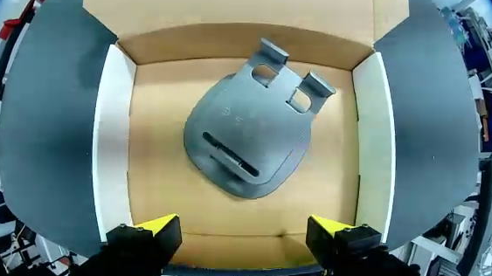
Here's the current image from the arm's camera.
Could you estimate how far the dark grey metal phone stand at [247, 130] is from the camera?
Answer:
I'd say 11.0 centimetres.
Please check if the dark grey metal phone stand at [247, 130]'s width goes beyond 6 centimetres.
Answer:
Yes.
